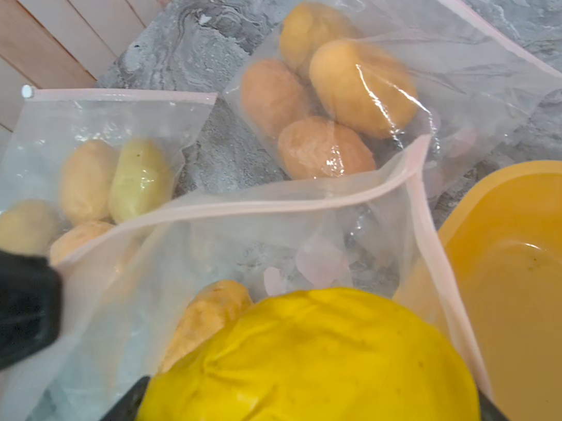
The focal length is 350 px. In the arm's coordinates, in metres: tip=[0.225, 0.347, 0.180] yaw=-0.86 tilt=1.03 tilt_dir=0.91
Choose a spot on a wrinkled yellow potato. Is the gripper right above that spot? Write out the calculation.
Wrinkled yellow potato: pixel (310, 363)
Spot straight below the gripper: (304, 395)
Gap right in the image ≈ 0.012 m
Gap up in the image ≈ 0.004 m
Image right, in the arm's axes = (cos(yaw), sin(yaw)) = (cos(-0.86), sin(-0.86)) = (0.652, -0.758)
Image up, in the arm's axes = (-sin(yaw), cos(yaw)) = (0.758, 0.652)
Move = gap right × image right + gap up × image up = 0.012 × (0.652, -0.758) + 0.004 × (0.758, 0.652) = (0.011, -0.006) m
New position = tip + move = (0.225, 0.347) + (0.011, -0.006) = (0.236, 0.341) m
Length of the move = √(0.011² + (-0.006)²) = 0.013 m
Lined up (within 0.02 m)? 0.013 < 0.02, so yes
